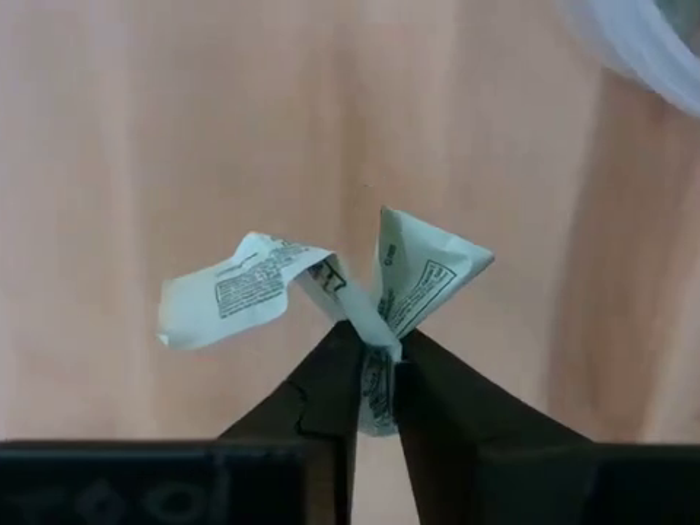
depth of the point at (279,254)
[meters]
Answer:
0.100 meters
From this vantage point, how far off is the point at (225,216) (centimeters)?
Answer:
14.7 centimeters
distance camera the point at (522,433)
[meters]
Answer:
0.060 meters
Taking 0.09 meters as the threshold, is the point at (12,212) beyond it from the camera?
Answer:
yes
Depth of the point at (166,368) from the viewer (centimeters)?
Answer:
16.3 centimeters
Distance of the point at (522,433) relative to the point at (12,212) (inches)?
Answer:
6.2 inches
